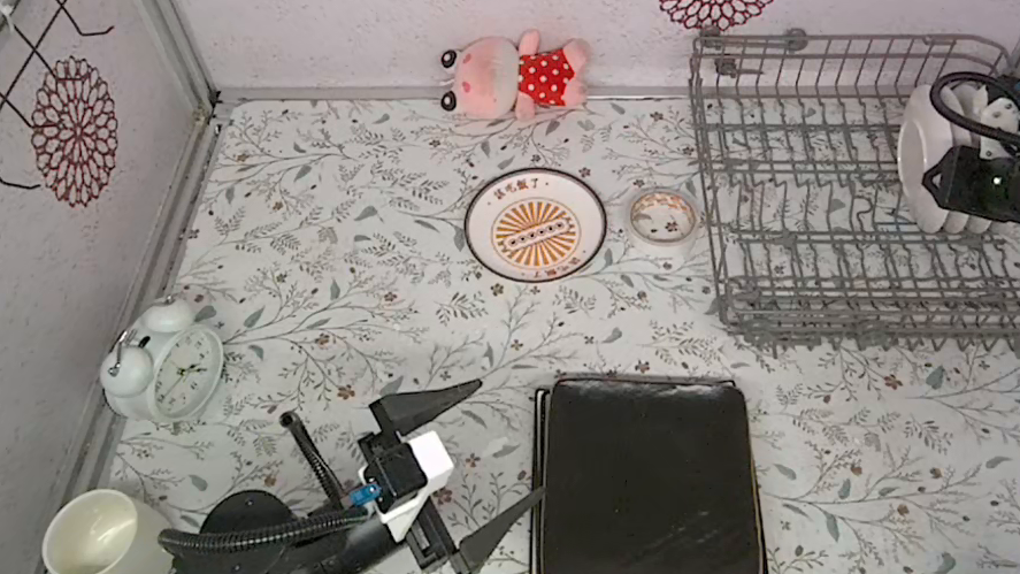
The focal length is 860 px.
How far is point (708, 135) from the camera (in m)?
1.18
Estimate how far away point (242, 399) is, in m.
0.94
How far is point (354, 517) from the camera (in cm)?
60.0
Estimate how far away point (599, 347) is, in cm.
97.9
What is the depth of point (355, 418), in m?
0.93
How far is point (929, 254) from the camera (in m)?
1.06
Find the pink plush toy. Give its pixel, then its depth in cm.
(487, 78), 116.2 cm
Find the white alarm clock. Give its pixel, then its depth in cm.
(170, 367), 87.1 cm
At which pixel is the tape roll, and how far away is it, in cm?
(660, 215), 109.9 cm
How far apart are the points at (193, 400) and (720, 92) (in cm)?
78.5
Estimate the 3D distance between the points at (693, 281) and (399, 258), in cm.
36.3
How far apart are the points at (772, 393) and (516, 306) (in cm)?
30.8
